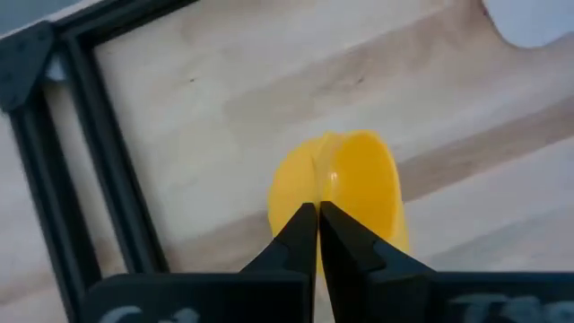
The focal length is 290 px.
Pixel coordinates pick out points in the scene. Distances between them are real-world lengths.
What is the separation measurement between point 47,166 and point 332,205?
0.907 ft

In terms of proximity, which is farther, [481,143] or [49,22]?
[49,22]

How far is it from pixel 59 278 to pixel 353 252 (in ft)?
0.921

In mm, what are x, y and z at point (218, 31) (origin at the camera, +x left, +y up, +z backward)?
(66, 122, -266)

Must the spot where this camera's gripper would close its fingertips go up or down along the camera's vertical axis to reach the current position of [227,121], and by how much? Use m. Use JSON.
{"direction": "up", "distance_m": 0.057}

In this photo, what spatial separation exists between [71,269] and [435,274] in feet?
0.988

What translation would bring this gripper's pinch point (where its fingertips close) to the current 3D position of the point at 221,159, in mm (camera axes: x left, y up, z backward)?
(70, 23, -146)

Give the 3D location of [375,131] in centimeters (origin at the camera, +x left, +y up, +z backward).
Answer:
(-7.2, 2.7, -24.5)

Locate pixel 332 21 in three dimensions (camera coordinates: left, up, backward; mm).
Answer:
(-38, 127, -257)

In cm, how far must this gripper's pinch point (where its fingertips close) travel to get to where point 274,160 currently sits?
14.5

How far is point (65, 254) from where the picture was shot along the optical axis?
0.246 meters

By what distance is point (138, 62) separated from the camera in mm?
271

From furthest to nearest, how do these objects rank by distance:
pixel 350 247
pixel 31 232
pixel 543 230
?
pixel 31 232 → pixel 543 230 → pixel 350 247

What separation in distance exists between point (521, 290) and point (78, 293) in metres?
0.305

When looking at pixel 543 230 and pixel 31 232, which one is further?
pixel 31 232

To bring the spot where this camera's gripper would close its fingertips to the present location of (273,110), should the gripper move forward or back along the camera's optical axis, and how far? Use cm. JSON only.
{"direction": "forward", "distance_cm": 14.6}

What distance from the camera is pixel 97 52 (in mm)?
275

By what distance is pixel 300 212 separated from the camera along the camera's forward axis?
0.310 ft

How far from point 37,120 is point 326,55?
10.50 inches

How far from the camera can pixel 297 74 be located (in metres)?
0.256

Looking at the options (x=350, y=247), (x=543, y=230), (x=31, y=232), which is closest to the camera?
(x=350, y=247)

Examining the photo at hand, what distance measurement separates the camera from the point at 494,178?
232 mm

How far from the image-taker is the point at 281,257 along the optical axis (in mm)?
64

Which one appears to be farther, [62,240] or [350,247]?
[62,240]

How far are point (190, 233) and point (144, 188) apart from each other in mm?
59

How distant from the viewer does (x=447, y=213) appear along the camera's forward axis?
23.3cm

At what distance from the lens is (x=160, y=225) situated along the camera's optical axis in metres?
0.256
